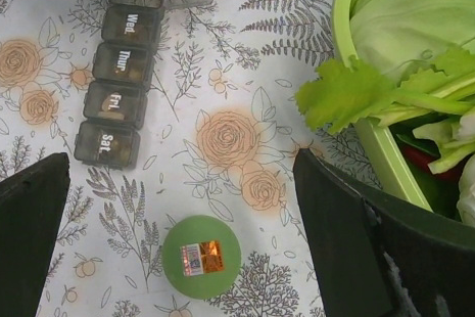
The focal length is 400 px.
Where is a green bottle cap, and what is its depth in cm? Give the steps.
Pixel: (201, 244)
Opposite edges: (201, 216), (201, 299)
Size in the image = 299 − 216 = 83 px
True size ≈ 4.9 cm
Distance = focal length × true size / size in the image = 400 × 4.9 / 83 = 23.6 cm
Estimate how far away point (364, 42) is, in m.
0.219
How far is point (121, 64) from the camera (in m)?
0.276
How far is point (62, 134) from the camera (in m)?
0.290
